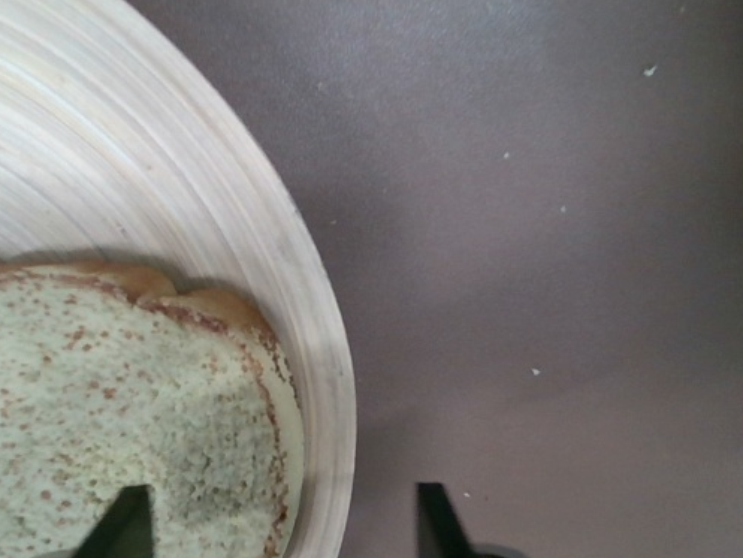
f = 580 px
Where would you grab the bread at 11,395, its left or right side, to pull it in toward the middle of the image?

right

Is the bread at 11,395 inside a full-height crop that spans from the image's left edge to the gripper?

yes

